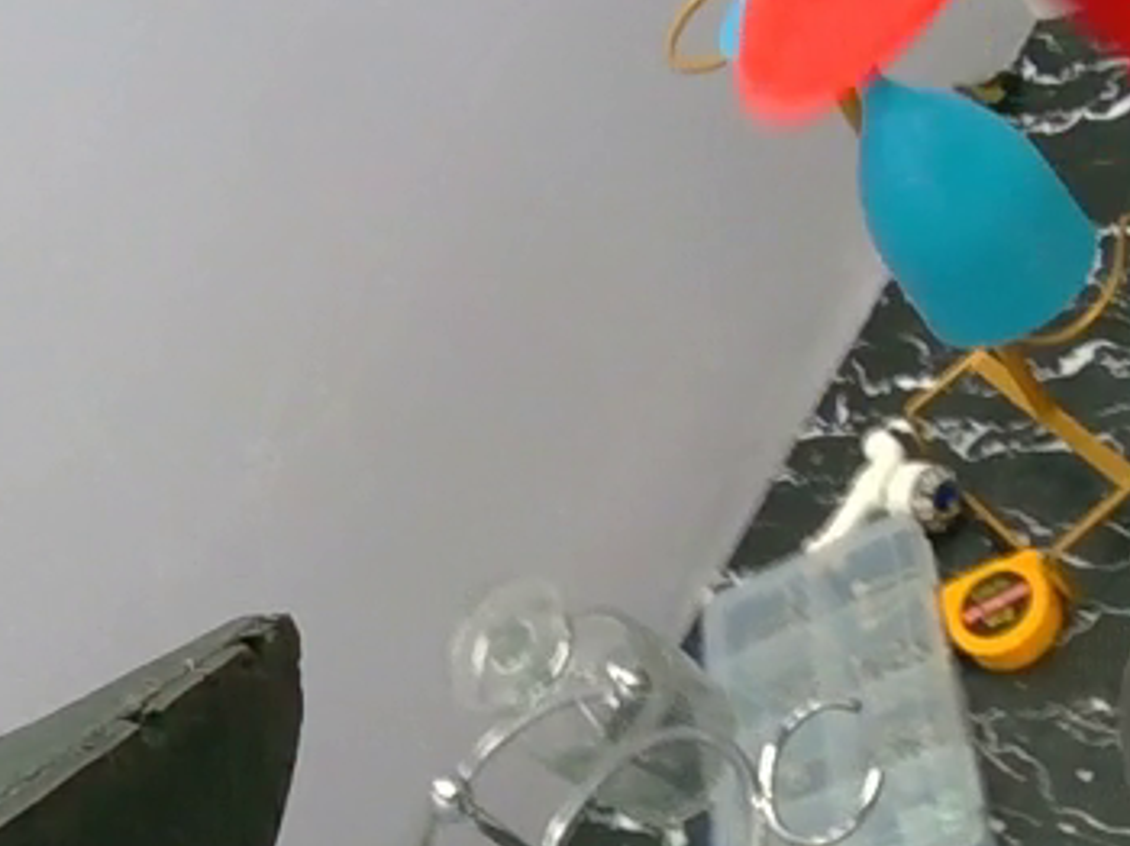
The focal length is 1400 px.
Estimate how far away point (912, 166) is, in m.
0.557
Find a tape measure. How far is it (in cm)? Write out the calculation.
Pixel: (1005, 602)
Endpoints: (952, 641), (1059, 588)
Size in the image = √((1059 - 952)² + (641 - 588)²) = 119 px
True size ≈ 6.1 cm
Depth = focal length · true size / size in the image = 1400 · 6.1 / 119 = 71.8 cm
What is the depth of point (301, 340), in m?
0.678
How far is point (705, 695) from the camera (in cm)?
56.6
